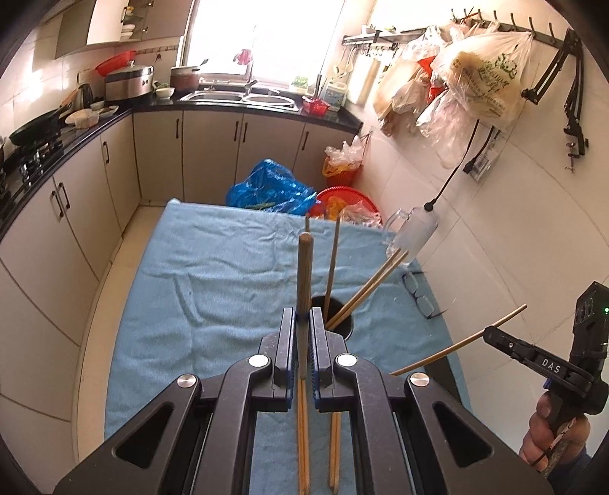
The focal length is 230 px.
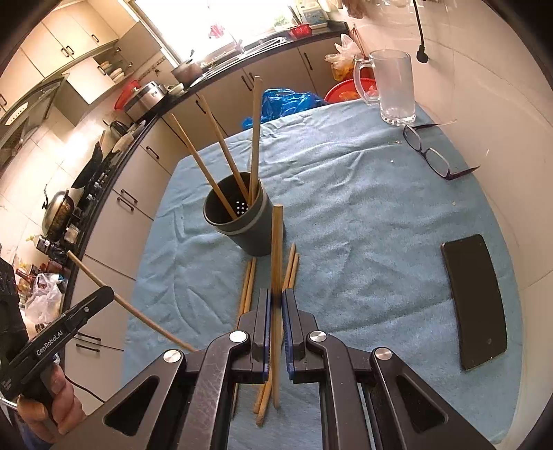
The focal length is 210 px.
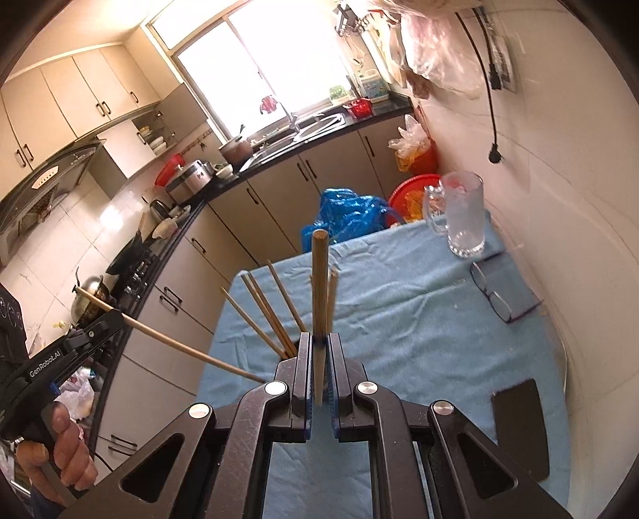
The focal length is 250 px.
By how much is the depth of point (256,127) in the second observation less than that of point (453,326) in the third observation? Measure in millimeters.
153 mm.
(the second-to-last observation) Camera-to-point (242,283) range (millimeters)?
Approx. 306 mm.
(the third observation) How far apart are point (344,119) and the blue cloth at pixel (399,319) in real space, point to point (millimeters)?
Approx. 1317 mm.
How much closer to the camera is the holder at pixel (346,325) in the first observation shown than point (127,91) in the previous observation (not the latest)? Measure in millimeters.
814 mm.
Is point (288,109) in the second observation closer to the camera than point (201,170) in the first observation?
Yes.
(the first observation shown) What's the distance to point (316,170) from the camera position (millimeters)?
Approx. 1477 mm.
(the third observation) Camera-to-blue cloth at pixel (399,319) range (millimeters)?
Approx. 404 mm.
